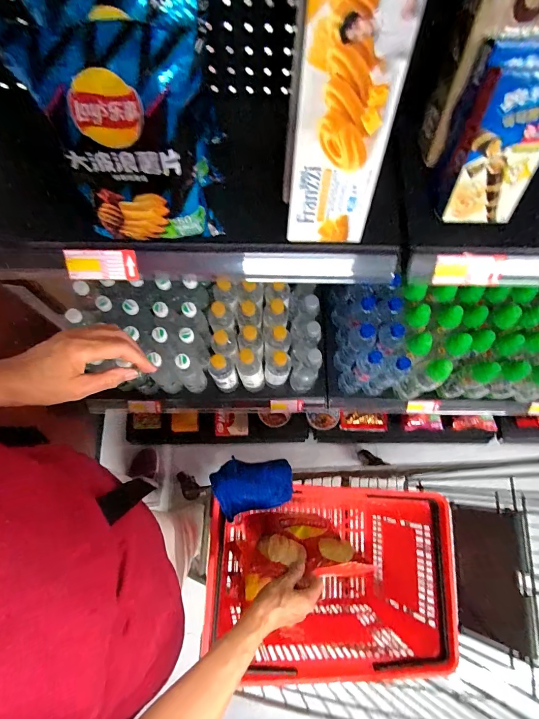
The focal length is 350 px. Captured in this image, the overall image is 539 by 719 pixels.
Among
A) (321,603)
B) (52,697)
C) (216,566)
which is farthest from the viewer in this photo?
(321,603)

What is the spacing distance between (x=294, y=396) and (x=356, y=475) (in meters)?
0.280

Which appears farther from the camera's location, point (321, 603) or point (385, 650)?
point (321, 603)

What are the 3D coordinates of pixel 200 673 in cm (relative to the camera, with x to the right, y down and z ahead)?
(-7.9, 36.4, 37.2)

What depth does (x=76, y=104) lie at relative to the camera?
1.063 feet

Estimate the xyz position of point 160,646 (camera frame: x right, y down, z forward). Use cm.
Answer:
(-12.8, 33.9, 38.1)

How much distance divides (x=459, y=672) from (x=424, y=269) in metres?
0.818

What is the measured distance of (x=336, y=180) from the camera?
42.1cm

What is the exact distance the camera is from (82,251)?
18.96 inches

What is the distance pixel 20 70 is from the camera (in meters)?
0.315

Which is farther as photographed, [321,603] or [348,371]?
[348,371]

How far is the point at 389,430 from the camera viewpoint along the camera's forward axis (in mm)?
1343

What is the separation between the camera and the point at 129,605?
0.337 meters

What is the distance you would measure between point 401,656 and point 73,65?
38.22 inches

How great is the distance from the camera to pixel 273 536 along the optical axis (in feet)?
2.010

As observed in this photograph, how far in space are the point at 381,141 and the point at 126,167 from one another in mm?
261

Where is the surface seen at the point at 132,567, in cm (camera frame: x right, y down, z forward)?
(-15.1, 22.9, 36.2)

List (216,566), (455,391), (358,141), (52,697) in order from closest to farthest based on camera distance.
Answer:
(52,697)
(358,141)
(216,566)
(455,391)

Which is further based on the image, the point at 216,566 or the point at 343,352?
the point at 343,352

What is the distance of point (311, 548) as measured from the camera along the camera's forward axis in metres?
0.593

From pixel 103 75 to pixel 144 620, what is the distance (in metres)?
0.521

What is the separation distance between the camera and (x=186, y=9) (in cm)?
35.6

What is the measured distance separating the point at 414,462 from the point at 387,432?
15.7 cm
